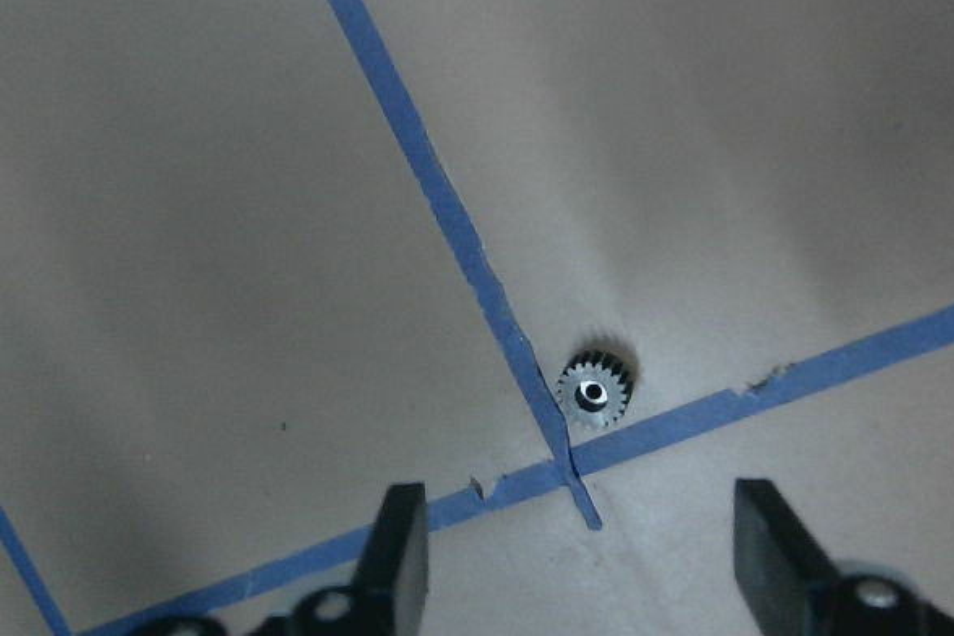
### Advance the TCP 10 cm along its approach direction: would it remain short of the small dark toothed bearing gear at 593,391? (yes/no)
No

